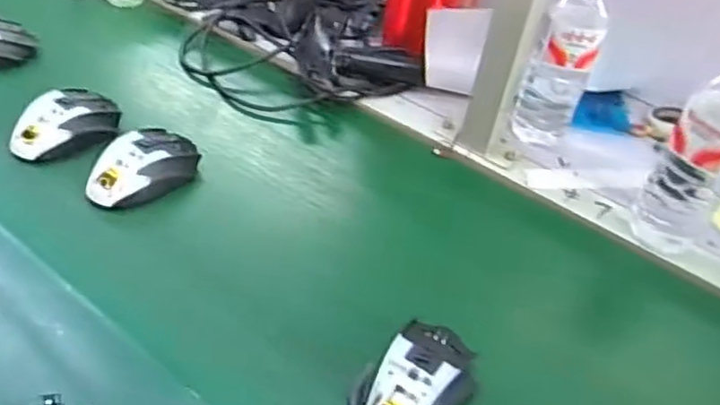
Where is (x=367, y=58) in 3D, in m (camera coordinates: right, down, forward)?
(0.008, -0.180, 0.814)

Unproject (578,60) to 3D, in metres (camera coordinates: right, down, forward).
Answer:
(0.233, -0.152, 0.703)

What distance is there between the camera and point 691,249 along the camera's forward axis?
68.0 centimetres

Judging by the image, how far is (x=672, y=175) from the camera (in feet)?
2.071

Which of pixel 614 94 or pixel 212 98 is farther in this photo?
pixel 614 94

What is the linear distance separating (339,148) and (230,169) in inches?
5.83

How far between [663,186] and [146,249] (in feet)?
1.643

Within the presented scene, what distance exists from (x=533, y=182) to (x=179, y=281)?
386 mm

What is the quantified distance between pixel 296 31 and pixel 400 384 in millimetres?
519

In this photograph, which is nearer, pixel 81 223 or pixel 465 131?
pixel 81 223

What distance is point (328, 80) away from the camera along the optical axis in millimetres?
771

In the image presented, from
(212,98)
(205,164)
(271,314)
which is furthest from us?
(212,98)

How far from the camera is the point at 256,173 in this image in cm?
68.1

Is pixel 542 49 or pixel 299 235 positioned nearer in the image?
pixel 299 235

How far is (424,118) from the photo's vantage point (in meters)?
0.786

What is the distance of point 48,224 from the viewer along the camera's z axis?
24.12 inches

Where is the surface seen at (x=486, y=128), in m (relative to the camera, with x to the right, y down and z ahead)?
(0.139, -0.082, 0.724)

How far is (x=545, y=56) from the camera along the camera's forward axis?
711 mm

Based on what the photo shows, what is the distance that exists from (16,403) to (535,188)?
52.5 cm

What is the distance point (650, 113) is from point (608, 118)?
5.0 centimetres

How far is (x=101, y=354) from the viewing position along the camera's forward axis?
498 millimetres

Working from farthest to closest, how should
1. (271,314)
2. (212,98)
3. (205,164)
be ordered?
(212,98), (205,164), (271,314)

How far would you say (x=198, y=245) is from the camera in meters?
0.625
